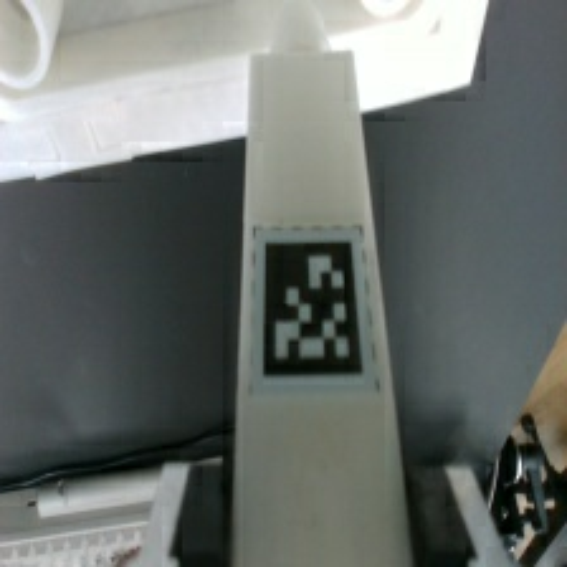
Input: Which is nearer in depth, the spot at pixel column 337, row 348 or the spot at pixel column 79, row 370?
Output: The spot at pixel column 337, row 348
Input: Tell me how far into the scene the spot at pixel column 216, row 246 sits, measured from the camera.
Output: Approx. 0.286 metres
Input: I'm trying to figure out if the spot at pixel column 540, row 97 or the spot at pixel column 256, row 201 is closer to the camera. Which?
Output: The spot at pixel column 256, row 201
Input: Let me check the distance from the spot at pixel column 41, row 254 to the spot at pixel column 79, row 370.
Output: Approx. 0.088 metres
